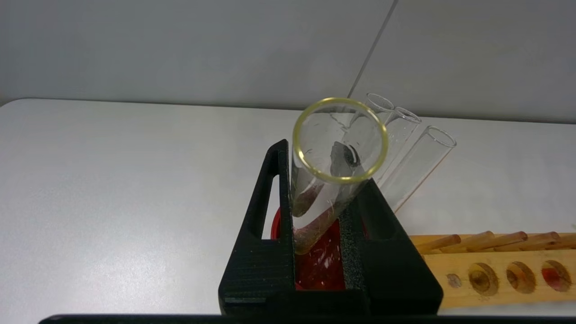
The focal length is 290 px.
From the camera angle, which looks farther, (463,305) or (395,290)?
(463,305)

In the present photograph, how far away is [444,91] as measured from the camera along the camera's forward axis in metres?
0.340

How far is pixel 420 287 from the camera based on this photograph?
0.068 m

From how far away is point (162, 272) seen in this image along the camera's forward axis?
0.258 meters

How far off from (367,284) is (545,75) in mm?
391

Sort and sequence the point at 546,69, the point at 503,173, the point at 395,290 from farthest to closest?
the point at 503,173
the point at 546,69
the point at 395,290

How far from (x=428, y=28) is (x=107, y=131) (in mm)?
339

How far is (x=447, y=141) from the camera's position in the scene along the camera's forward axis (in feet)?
1.179

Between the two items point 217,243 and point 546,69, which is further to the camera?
point 546,69

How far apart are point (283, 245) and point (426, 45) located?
0.277 meters

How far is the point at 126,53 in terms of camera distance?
0.892 feet

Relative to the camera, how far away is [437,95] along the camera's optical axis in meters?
0.346

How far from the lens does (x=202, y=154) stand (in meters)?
0.315

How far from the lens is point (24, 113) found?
311 millimetres

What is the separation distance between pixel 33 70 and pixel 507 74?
19.60 inches

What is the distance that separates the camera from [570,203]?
342 millimetres

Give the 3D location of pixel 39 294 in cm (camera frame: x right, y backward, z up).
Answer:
(-20.4, -23.9, -11.2)

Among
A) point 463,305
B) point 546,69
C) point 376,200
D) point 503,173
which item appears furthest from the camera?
point 503,173

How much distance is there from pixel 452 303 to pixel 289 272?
176mm

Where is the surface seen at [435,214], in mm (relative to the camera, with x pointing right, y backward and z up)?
(164, -315, -60)

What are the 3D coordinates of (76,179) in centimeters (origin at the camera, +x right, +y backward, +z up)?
(-20.7, -28.6, -2.0)

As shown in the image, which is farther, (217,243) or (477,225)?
(477,225)
